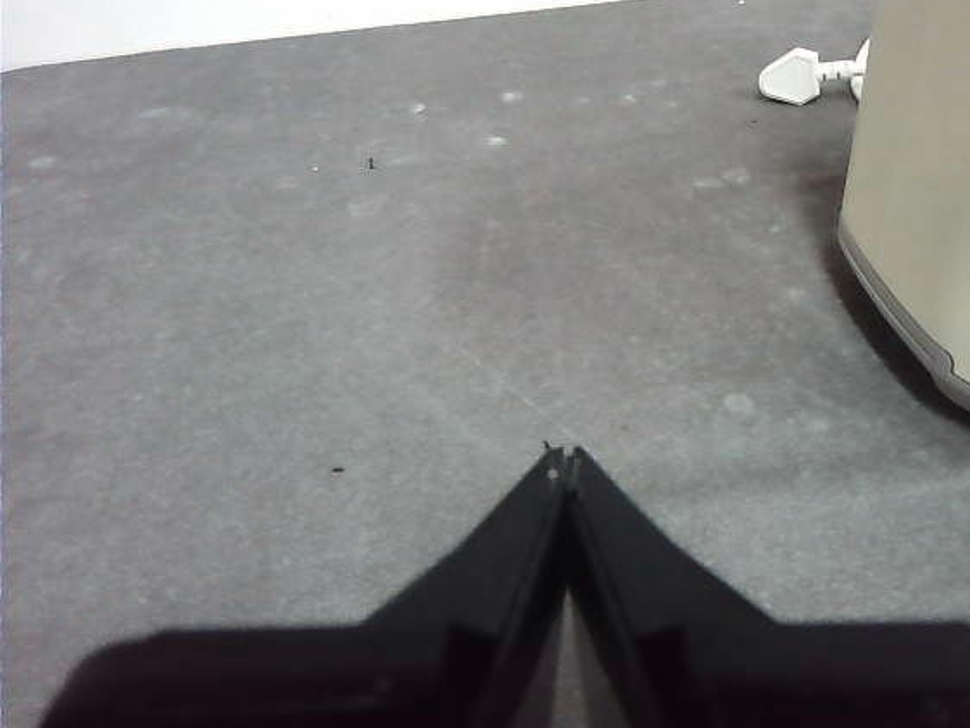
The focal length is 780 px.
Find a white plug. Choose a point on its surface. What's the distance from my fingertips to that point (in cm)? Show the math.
Where the fingertips would meet: at (564, 473), depth ~ 13.3 cm
White plug: at (791, 80), depth ~ 49.0 cm
Forward = object depth - fingertip depth = 49.0 - 13.3 = 35.7 cm
Right of the fingertips ~ 14.1 cm
Down from the fingertips ~ -17.4 cm
Total distance = sqrt(forward**2 + right**2 + down**2) = sqrt(35.7**2 + 14.1**2 + (-17.4)**2) = 42.1 cm
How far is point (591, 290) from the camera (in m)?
0.349
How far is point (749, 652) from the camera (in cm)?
5.4
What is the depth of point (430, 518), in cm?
25.4
